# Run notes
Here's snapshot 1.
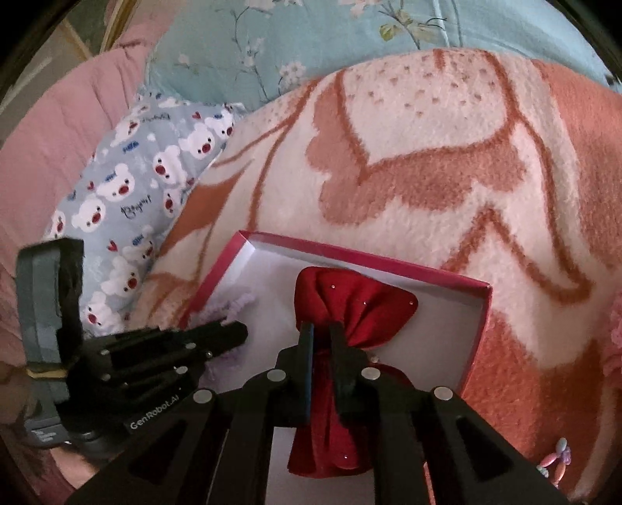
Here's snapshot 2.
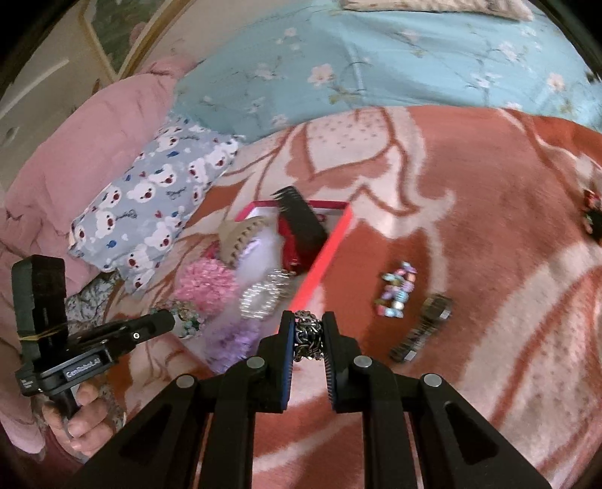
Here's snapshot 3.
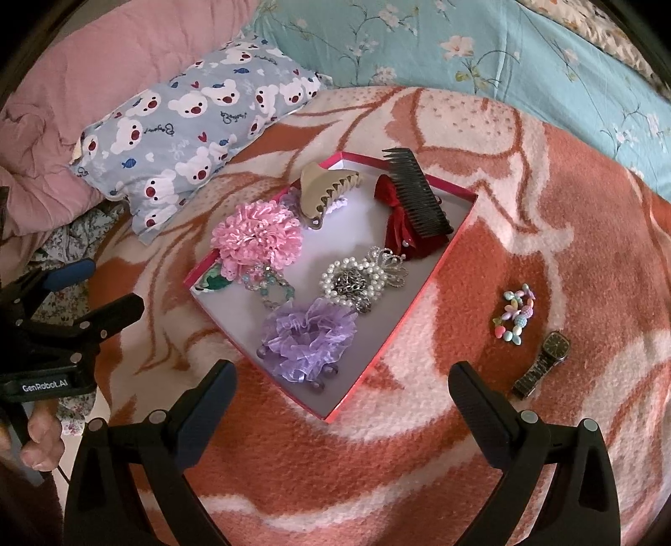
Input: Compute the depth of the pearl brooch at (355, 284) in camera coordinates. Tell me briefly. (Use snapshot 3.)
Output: About 22.7 cm from the camera.
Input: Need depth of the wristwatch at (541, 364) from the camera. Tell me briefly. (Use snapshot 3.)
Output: Roughly 16.8 cm from the viewpoint.
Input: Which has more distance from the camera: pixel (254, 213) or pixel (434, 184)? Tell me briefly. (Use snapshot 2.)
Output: I'd go with pixel (254, 213).
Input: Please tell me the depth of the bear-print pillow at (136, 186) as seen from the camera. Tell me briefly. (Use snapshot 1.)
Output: It's about 29.9 cm away.
